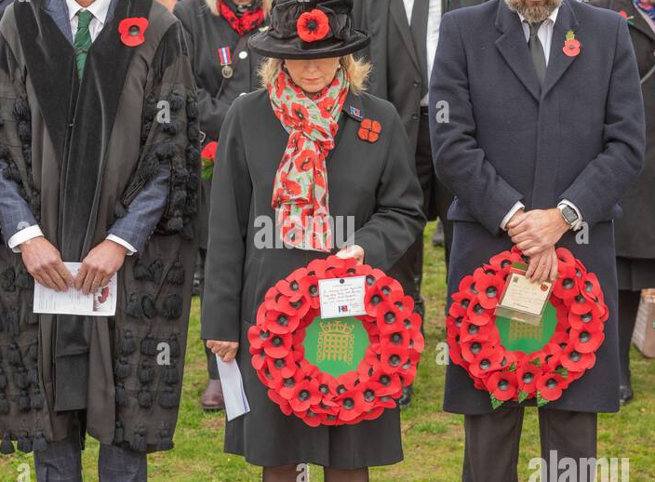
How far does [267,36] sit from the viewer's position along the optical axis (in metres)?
5.60

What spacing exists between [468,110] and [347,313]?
0.93 metres

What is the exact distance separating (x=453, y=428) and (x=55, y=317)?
292 cm

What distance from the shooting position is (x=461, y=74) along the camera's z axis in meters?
5.83

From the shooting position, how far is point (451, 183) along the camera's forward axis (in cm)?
576

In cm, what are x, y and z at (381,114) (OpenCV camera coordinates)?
(19, -44, 565)

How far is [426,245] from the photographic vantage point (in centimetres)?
1162

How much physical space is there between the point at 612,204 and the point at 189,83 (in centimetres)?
157

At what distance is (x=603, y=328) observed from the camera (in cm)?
574

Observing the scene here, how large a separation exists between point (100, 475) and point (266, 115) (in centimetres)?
147

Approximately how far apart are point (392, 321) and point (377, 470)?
221 cm

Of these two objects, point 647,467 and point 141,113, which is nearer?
point 141,113

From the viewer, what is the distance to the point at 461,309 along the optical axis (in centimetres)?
570

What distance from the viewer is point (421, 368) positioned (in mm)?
8964

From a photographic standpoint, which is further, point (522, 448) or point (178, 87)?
point (522, 448)

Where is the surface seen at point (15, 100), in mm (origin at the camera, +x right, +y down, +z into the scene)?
(-1096, -495, 5689)

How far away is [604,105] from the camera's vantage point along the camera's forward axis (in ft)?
19.1

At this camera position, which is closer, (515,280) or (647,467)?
(515,280)

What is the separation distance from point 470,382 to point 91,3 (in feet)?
6.28

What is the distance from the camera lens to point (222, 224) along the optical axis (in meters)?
5.66

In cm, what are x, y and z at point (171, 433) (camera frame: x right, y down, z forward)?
(-56, 69, 583)
